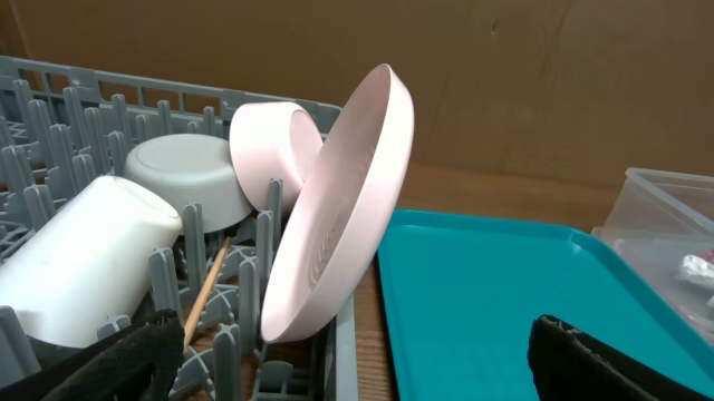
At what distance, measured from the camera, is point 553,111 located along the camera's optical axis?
594 millimetres

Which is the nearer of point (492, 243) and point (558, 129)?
point (492, 243)

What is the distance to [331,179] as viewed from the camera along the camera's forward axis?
298mm

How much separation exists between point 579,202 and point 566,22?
280mm

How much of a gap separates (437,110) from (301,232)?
0.38 metres

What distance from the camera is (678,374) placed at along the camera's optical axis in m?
0.31

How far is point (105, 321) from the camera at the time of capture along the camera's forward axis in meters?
0.21

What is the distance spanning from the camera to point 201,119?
0.47m

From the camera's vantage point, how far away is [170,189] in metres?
0.28

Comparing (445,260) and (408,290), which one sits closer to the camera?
(408,290)

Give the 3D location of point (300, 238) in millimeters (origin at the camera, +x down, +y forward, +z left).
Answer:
(29, 286, 45)

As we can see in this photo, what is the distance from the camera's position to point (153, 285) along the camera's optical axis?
0.22 metres

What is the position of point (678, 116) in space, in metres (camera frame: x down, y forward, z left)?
(-0.145, 0.608, -0.544)

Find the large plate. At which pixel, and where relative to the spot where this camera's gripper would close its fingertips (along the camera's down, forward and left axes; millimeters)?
[335,212], offset (-26, 181, 16)

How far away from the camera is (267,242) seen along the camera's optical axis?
0.27 m

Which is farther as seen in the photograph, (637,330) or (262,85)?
(262,85)

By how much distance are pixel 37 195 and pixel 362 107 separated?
23.2 centimetres

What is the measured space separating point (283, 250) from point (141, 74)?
442 mm
